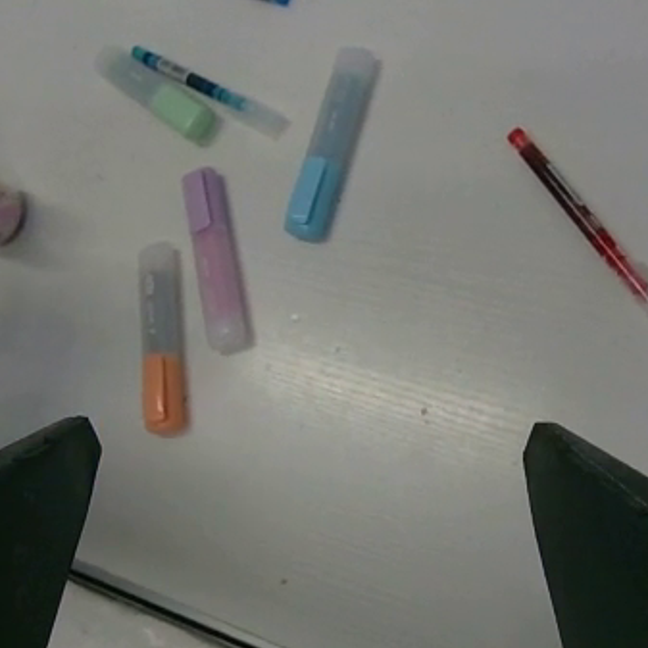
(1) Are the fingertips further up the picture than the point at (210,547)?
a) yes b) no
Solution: a)
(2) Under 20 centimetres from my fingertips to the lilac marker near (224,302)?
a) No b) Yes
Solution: a)
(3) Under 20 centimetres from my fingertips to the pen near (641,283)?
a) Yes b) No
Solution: b)
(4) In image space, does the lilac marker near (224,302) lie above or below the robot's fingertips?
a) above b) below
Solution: a)
